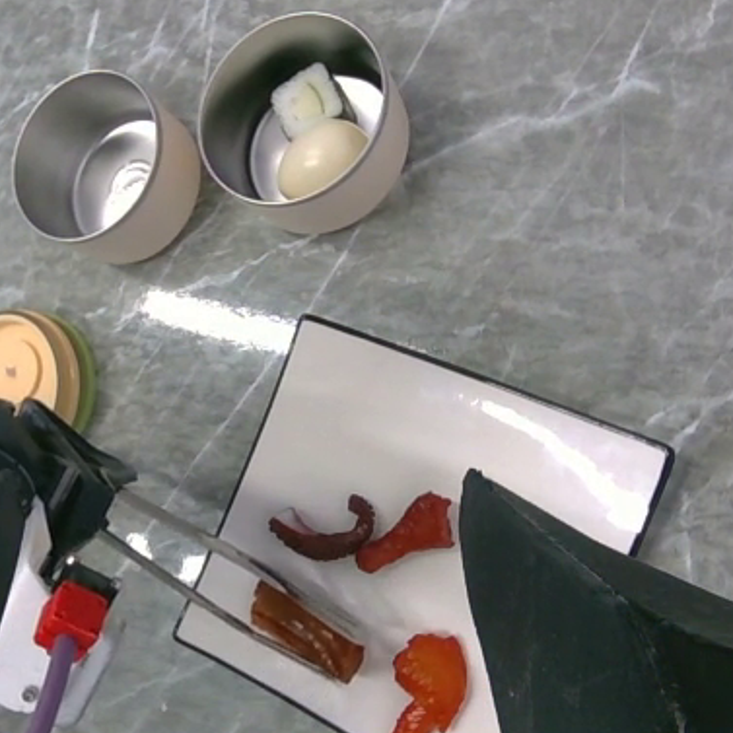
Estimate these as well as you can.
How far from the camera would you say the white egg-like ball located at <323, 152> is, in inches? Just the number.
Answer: 17.5
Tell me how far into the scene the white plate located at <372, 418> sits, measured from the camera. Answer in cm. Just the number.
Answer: 44.3
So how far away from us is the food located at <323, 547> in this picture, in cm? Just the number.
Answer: 43.9
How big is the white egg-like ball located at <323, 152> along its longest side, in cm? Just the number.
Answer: 5.6
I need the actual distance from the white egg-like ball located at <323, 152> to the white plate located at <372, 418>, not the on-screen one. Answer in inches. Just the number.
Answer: 6.2
